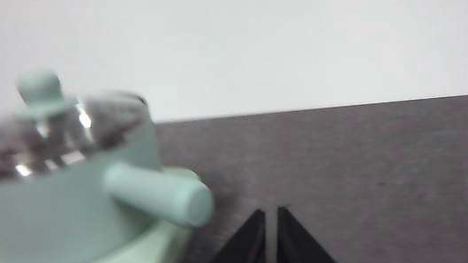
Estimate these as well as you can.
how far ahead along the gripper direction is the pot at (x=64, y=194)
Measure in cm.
Something like 14.3 cm.

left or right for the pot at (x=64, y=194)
The answer is left.

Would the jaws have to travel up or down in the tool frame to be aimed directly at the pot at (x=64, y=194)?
Move down.

